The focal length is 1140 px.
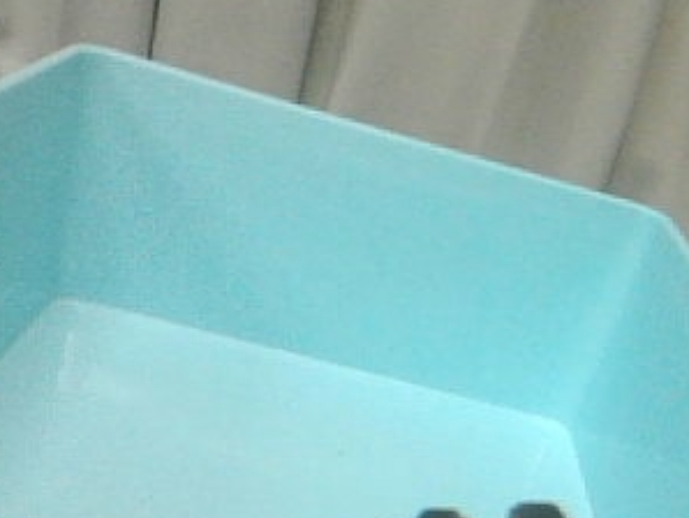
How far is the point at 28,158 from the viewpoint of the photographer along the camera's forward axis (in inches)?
15.84

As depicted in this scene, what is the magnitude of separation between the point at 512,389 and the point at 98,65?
0.207 metres

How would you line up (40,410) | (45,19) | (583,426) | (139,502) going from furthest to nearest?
1. (45,19)
2. (583,426)
3. (40,410)
4. (139,502)

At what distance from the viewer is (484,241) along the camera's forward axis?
0.456 meters

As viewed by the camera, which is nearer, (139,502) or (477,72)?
(139,502)

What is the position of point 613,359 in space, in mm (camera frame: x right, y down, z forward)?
(106, 40, 440)

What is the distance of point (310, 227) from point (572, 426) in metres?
0.136

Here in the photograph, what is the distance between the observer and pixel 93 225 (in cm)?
46.4

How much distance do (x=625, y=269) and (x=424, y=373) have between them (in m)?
0.095

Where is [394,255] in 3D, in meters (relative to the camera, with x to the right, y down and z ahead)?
(0.020, -0.001, 0.461)

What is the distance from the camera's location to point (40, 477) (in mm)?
357

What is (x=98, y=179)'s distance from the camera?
0.458 meters

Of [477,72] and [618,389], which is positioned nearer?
[618,389]

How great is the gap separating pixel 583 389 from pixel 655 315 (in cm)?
6.7

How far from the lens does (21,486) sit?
351mm

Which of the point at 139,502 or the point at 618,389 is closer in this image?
the point at 139,502

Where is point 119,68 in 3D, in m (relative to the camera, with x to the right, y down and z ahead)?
(-0.083, -0.071, 0.445)

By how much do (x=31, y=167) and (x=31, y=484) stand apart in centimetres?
11.1

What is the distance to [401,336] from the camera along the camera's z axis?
0.471m

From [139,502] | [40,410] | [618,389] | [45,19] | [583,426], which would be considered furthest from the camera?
[45,19]

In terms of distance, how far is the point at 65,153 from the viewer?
0.441 meters

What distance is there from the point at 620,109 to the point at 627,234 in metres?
0.221

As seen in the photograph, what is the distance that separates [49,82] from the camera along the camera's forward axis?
0.408 m
